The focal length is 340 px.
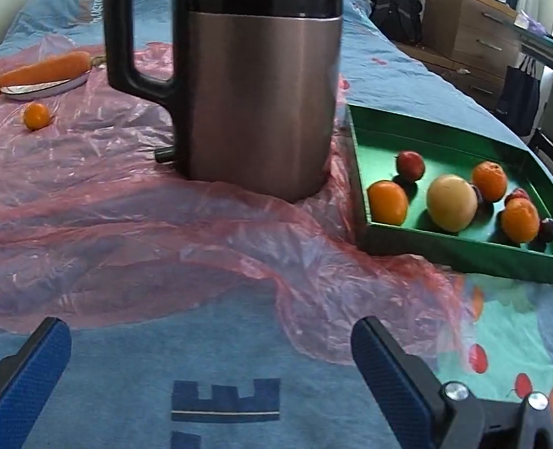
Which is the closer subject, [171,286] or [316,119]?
[171,286]

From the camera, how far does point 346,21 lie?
118.8 centimetres

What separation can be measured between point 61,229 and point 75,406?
0.143 metres

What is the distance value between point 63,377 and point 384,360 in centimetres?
17.0

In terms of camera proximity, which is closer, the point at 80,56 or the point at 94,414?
the point at 94,414

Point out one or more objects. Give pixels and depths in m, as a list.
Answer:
- pale round fruit [452, 203]: 0.269 m
- green tray [474, 257]: 0.245 m

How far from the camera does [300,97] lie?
0.240m

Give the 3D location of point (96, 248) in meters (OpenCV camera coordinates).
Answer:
(-0.127, 0.018, 0.217)

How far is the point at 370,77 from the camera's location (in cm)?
60.0

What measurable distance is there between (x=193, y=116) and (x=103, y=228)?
0.115 m

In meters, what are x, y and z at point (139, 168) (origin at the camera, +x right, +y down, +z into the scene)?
(-0.128, -0.054, 0.297)

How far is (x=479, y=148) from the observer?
15.87 inches

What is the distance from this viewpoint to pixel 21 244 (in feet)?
0.682

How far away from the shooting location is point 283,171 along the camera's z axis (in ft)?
0.909

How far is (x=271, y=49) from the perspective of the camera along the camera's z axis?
0.209m

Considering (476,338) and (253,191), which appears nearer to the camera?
(476,338)

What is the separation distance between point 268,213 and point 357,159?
0.101 m

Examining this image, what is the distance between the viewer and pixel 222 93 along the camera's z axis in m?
0.234
